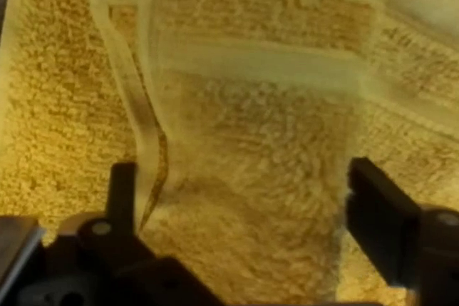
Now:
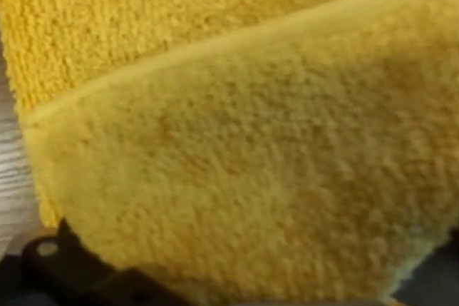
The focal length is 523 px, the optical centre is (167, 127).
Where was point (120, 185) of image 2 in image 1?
out of view
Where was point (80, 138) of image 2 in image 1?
out of view
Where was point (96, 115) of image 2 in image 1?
out of view
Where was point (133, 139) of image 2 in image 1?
out of view
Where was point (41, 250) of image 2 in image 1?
on the gripper
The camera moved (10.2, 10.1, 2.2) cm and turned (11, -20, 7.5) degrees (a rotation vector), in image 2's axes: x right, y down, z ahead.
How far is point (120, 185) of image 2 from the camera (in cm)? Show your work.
In image 1: out of view, so can't triangulate
Depth ≈ 14.3 cm
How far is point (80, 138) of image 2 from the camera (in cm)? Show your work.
In image 1: out of view, so can't triangulate
Depth ≈ 14.5 cm
